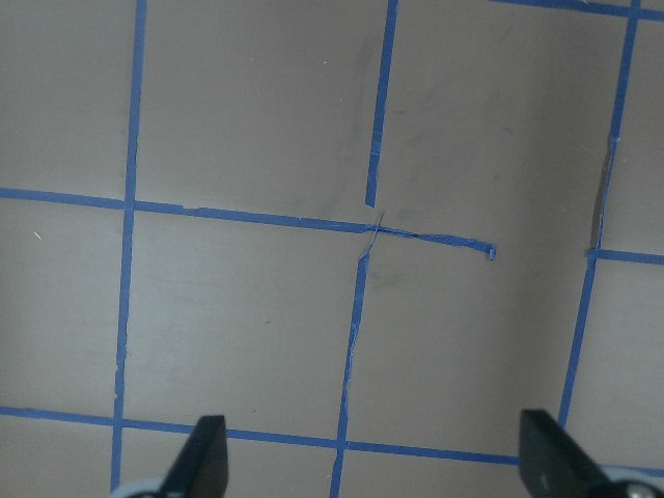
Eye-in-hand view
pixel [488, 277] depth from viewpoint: 502 millimetres.
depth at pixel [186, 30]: 468 millimetres.
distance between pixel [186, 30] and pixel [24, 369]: 393 millimetres.
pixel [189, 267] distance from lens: 500 millimetres.
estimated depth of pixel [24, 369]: 514 millimetres.
